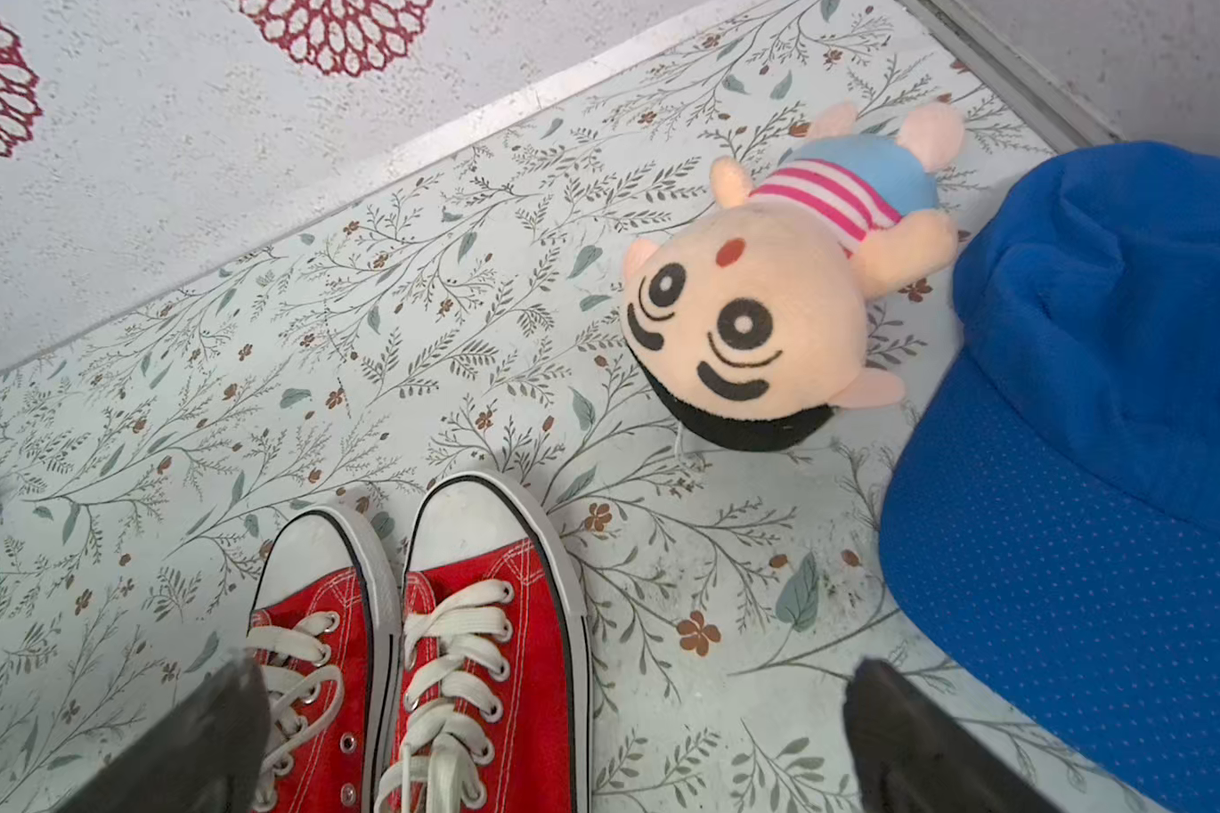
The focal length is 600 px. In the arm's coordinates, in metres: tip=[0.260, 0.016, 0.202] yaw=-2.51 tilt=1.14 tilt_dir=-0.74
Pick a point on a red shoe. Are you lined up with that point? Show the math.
Red shoe: pixel (486, 781)
Where the gripper would land, going straight down: (754, 781)
Gap right in the picture ≈ -0.088 m
Gap up in the picture ≈ -0.002 m
Picture right, in the arm's axes = (cos(yaw), sin(yaw)) = (cos(-2.51), sin(-2.51)) = (-0.807, -0.590)
Picture up, in the arm's axes = (-sin(yaw), cos(yaw)) = (0.590, -0.807)
Move = gap right * picture right + gap up * picture up = -0.088 * (-0.807, -0.590) + (-0.002) * (0.590, -0.807) = (0.070, 0.054) m
Target = tip + move = (0.260, 0.016) + (0.070, 0.054) = (0.330, 0.070) m
Distance to move = sqrt(0.070^2 + 0.054^2) = 0.088 m
Lined up (within 0.02 m)? 0.088 >= 0.02, so no
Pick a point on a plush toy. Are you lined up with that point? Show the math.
Plush toy: pixel (747, 325)
Where the gripper would land, going straight down: (754, 781)
Gap right in the picture ≈ 0.037 m
Gap up in the picture ≈ 0.147 m
Picture right, in the arm's axes = (cos(yaw), sin(yaw)) = (cos(-2.51), sin(-2.51)) = (-0.807, -0.590)
Picture up, in the arm's axes = (-sin(yaw), cos(yaw)) = (0.590, -0.807)
Move = gap right * picture right + gap up * picture up = 0.037 * (-0.807, -0.590) + 0.147 * (0.590, -0.807) = (0.057, -0.140) m
Target = tip + move = (0.260, 0.016) + (0.057, -0.140) = (0.317, -0.124) m
Distance to move = sqrt(0.057^2 + (-0.140)^2) = 0.151 m
Lined up (within 0.02 m)? 0.151 >= 0.02, so no
